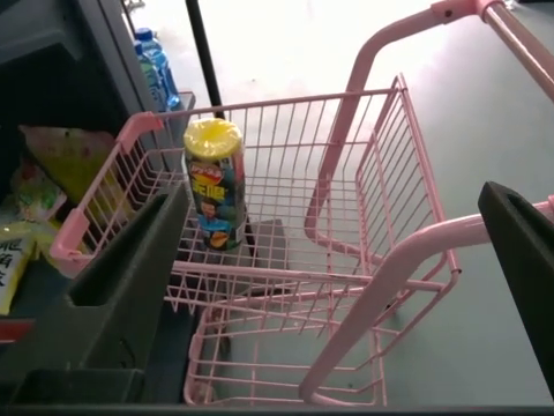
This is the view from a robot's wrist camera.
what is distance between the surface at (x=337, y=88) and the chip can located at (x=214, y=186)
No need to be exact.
The surface at (x=337, y=88) and the chip can located at (x=214, y=186) are 1.8 m apart.
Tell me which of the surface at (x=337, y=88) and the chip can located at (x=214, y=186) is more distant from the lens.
Of the surface at (x=337, y=88) and the chip can located at (x=214, y=186), the more remote from the camera is the surface at (x=337, y=88).
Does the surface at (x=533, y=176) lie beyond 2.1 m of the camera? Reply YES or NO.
NO.
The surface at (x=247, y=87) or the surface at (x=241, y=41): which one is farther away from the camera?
Between the surface at (x=247, y=87) and the surface at (x=241, y=41), the more distant from the lens is the surface at (x=241, y=41).
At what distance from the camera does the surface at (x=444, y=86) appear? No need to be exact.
The depth of the surface at (x=444, y=86) is 2.0 m.
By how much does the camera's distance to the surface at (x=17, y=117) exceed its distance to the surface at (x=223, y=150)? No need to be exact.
The surface at (x=17, y=117) is farther from the camera than the surface at (x=223, y=150) by 0.2 m.
